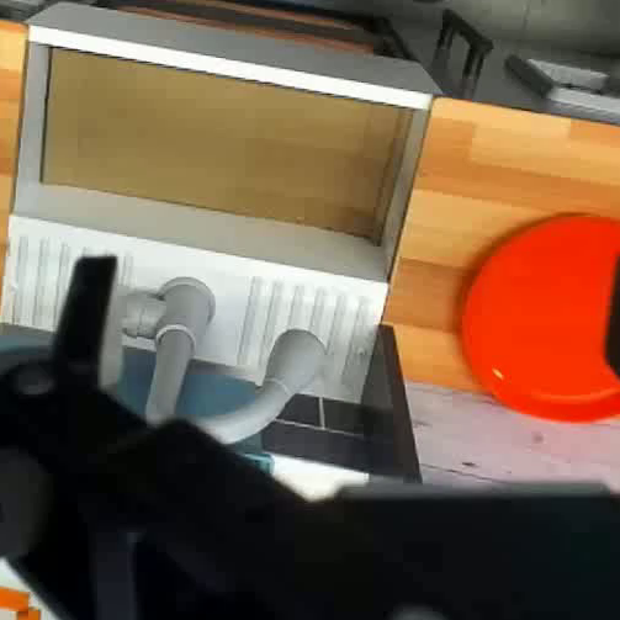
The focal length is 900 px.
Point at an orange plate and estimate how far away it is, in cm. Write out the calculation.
Position in the image: (536, 312)
Edge pixels: (527, 413), (606, 219)
Size in the image = √((606 - 527)² + (413 - 219)²) = 209 px
Physical size ≈ 18.0 cm
Distance = focal length · physical size / size in the image = 900 · 18.0 / 209 = 77.5 cm
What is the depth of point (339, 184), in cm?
82.8
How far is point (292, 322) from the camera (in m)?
0.77
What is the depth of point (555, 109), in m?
0.81
